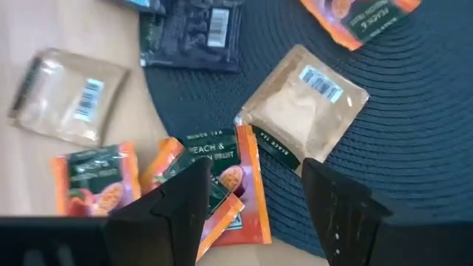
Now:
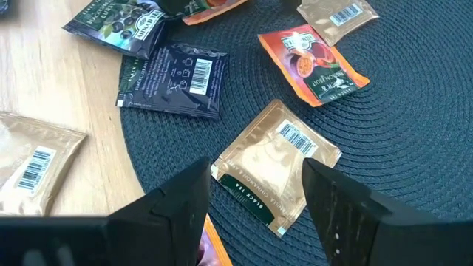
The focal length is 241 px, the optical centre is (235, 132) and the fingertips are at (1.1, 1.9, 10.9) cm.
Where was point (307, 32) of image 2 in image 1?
out of view
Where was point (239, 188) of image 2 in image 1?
[263, 136]
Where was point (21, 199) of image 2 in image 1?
[80, 123]
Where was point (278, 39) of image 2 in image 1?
out of view
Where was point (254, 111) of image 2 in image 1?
[275, 59]
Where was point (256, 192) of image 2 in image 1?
[280, 140]
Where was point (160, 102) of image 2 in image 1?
[180, 58]
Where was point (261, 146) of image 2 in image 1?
[283, 94]
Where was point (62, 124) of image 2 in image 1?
[106, 60]
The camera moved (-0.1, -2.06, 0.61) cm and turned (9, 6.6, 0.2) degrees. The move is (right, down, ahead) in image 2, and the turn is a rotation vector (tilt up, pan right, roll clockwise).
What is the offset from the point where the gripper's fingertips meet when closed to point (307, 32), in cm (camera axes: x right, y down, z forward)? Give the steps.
In image 1: out of view, so can't triangulate
Depth by eye ≈ 20.7 cm
Right of the camera ≈ 6.3 cm
Down from the camera ≈ -8.7 cm
Offset = (right, down, depth) − fingertips = (6.3, -8.7, 20.7) − (1.1, 1.9, 10.9) = (5.2, -10.6, 9.8) cm
Is that point where the fingertips would close? no
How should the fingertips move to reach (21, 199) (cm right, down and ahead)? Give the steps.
In image 1: (80, 123)
Lens distortion: small
Corrected for the turn = (80, 123) rotated by (-9, -6.6, -0.2) degrees = (36, 163)
Parallax in y = 163 − 199 = -36 px
Pixels from centre = 163 − 132 = 31 px
Depth = (focal length × move down − pixels from centre × move ahead) / parallax = (241 × (-2.06) − 31 × 0.61) / (-36) = (-496.46 − 18.91) / (-36) = -515.37 / (-36) = 14.3 cm
Right of the camera ≈ -12.9 cm
Down from the camera ≈ 4.0 cm
Offset = (right, down, depth) − fingertips = (-12.9, 4.0, 14.3) − (1.1, 1.9, 10.9) = (-14.0, 2.1, 3.4) cm
Is that point where the fingertips would close? no
